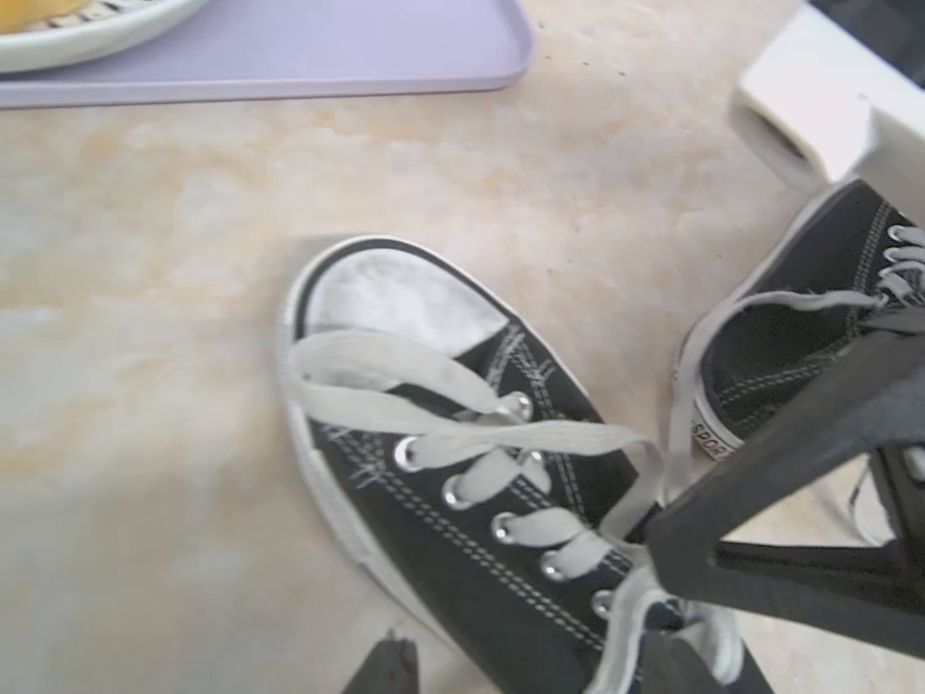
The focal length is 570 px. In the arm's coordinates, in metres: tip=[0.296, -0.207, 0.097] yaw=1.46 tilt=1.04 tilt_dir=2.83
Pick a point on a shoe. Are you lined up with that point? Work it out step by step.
Shoe: at (481, 490)
Spot straight below the gripper: (418, 669)
Error right in the image ~ 0.007 m
Error up in the image ~ 0.039 m
Image right, in the arm's axes = (cos(yaw), sin(yaw)) = (cos(1.46), sin(1.46)) = (0.111, 0.994)
Image up, in the arm's axes = (-sin(yaw), cos(yaw)) = (-0.994, 0.111)
Move = error right * image right + error up * image up = 0.007 * (0.111, 0.994) + 0.039 * (-0.994, 0.111) = (-0.038, 0.011) m
New position = tip + move = (0.296, -0.207) + (-0.038, 0.011) = (0.258, -0.196) m
Distance to move = sqrt((-0.038)**2 + 0.011**2) = 0.040 m
Lined up (within 0.02 m)? 0.040 >= 0.02, so no
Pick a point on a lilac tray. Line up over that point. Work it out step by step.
Lilac tray: at (369, 1)
Spot straight below the gripper: (418, 669)
Error right in the image ~ -0.050 m
Error up in the image ~ 0.264 m
Image right, in the arm's axes = (cos(yaw), sin(yaw)) = (cos(1.46), sin(1.46)) = (0.111, 0.994)
Image up, in the arm's axes = (-sin(yaw), cos(yaw)) = (-0.994, 0.111)
Move = error right * image right + error up * image up = -0.050 * (0.111, 0.994) + 0.264 * (-0.994, 0.111) = (-0.268, -0.020) m
New position = tip + move = (0.296, -0.207) + (-0.268, -0.020) = (0.028, -0.227) m
Distance to move = sqrt((-0.268)**2 + (-0.020)**2) = 0.269 m
Lined up before moving (within 0.02 m)? 0.269 >= 0.02, so no
